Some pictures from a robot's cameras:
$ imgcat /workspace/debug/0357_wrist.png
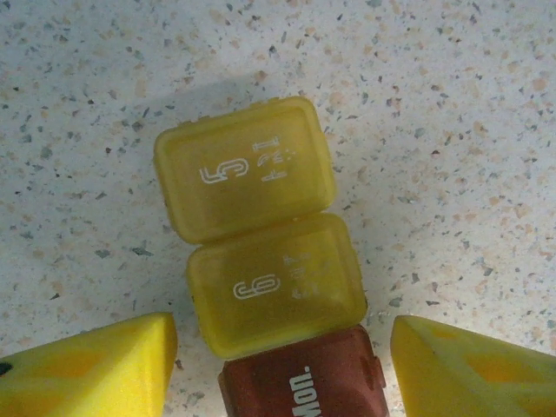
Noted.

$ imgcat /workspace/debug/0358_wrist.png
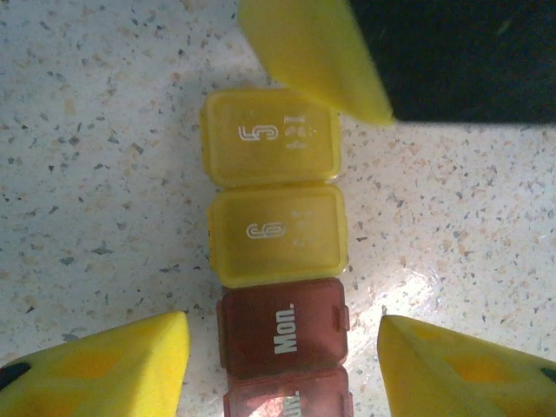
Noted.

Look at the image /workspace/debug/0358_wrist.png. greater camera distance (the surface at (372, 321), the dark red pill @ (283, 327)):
surface at (372, 321)
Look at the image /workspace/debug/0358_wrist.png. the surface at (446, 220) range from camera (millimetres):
136
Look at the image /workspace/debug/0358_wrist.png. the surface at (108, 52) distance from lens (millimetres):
115
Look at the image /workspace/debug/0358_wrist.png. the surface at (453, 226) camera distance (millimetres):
136
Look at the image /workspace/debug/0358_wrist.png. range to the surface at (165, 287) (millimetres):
119
